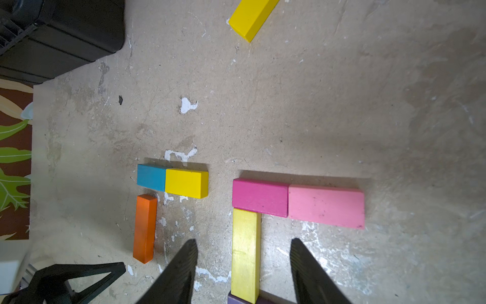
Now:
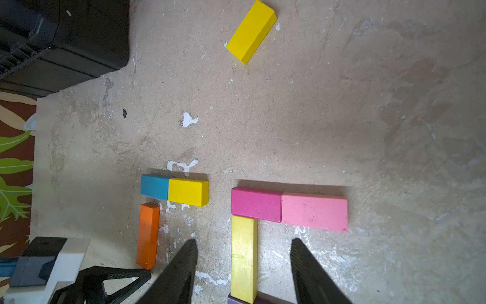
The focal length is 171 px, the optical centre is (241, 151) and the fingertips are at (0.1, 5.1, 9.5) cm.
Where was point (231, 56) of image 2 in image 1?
[234, 34]
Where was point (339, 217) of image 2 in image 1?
[353, 213]
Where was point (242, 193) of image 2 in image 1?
[244, 184]
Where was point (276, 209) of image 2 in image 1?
[282, 202]
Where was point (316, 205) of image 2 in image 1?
[327, 198]
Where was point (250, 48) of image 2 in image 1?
[255, 23]
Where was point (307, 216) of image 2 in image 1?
[317, 211]
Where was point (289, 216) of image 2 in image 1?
[297, 210]
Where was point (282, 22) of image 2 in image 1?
out of view
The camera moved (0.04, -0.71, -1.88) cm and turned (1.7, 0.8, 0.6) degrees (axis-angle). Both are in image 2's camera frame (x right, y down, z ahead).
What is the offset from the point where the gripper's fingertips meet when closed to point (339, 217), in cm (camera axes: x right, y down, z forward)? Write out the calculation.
Match in image 1: (353, 213)
Lens distortion: small
Corrected for the turn = (353, 213) rotated by (-1.7, -0.8, -0.6) degrees = (352, 217)
Parallax in x = 352 - 339 = 13 px
Pixels from centre = 352 - 241 = 111 px
Depth = (focal length × move right - pixels from centre × move ahead) / parallax = (171 × 0.04 - 111 × (-1.88)) / 13 = (6.84 - (-208.68)) / 13 = 215.52 / 13 = 16.6 cm
Right of the camera ≈ 9.5 cm
Down from the camera ≈ 6.0 cm
From the fingertips = (right, down, depth) - fingertips = (9.5, 6.0, 16.6) - (0.1, 5.1, 9.5) = (9.4, 0.9, 7.1) cm
Between the fingers? no
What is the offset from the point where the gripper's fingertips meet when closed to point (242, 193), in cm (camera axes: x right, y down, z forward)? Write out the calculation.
Match in image 1: (244, 184)
Lens distortion: small
Corrected for the turn = (244, 184) rotated by (-1.7, -0.8, -0.6) degrees = (242, 189)
Parallax in y = 189 - 193 = -4 px, too small to triangulate
Depth by eye ≈ 20.0 cm
Right of the camera ≈ 0.1 cm
Down from the camera ≈ 4.6 cm
From the fingertips = (right, down, depth) - fingertips = (0.1, 4.6, 20.0) - (0.1, 5.1, 9.5) = (0.0, -0.5, 10.5) cm
Between the fingers? no
